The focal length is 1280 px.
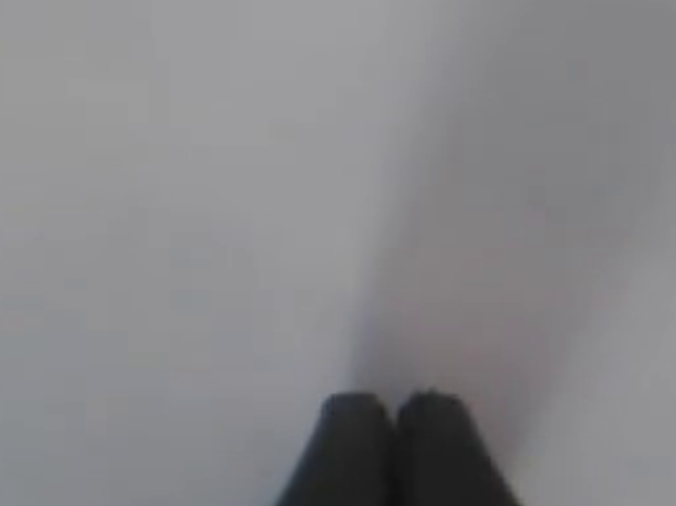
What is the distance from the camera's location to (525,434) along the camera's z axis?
0.132 metres

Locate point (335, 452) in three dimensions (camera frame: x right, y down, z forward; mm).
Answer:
(0, 16, 103)

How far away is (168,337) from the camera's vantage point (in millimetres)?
131

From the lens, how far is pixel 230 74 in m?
0.128

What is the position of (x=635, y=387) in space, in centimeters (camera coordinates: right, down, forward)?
(3.0, 1.4, 13.1)

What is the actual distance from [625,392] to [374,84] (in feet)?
0.132

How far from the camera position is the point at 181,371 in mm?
131

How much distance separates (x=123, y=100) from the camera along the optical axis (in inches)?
5.06

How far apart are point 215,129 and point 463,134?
25 millimetres

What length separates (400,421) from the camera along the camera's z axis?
113mm

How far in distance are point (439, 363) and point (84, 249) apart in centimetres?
3.8

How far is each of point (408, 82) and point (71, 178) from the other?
0.035 meters

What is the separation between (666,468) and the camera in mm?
132

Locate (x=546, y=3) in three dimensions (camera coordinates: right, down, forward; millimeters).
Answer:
(21, -25, 127)

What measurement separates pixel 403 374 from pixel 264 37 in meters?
0.037

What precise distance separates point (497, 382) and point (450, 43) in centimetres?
3.5

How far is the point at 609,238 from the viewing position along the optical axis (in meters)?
0.130

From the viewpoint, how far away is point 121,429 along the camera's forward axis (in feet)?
0.432
